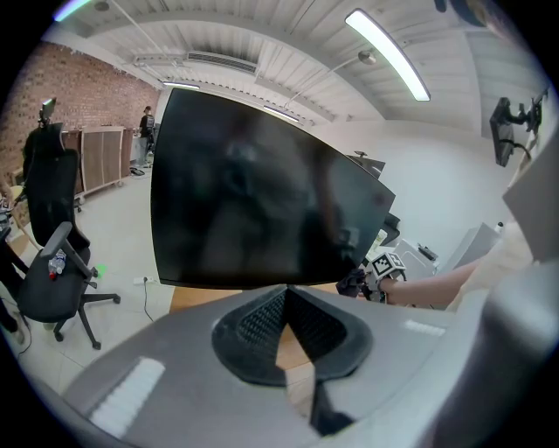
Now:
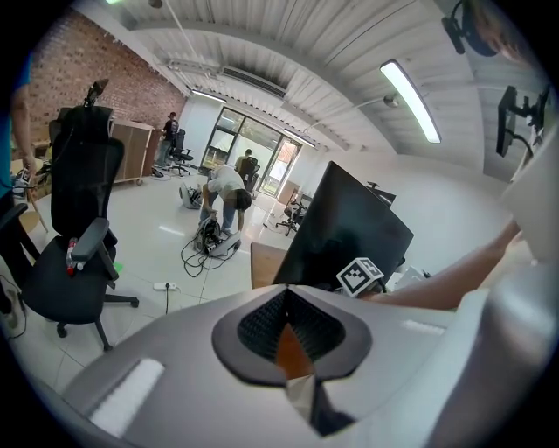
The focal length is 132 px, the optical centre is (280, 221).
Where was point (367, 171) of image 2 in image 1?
[354, 141]
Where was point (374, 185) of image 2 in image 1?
[362, 155]
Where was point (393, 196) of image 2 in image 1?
[382, 164]
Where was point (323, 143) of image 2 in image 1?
[307, 116]
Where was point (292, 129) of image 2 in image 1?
[272, 105]
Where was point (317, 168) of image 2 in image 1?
hidden
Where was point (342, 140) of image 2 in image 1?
[327, 111]
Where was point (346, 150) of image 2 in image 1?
[332, 121]
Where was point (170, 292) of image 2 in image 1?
[148, 285]
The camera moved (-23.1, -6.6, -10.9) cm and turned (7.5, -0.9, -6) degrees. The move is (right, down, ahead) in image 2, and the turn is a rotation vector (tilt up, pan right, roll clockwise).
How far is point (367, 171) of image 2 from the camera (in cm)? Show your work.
Same point in image 1: (354, 141)
Lens distortion: too large to triangulate
Depth: about 276.2 cm
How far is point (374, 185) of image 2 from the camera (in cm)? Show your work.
Same point in image 1: (362, 155)
Lens distortion: too large to triangulate
Depth: about 217.7 cm
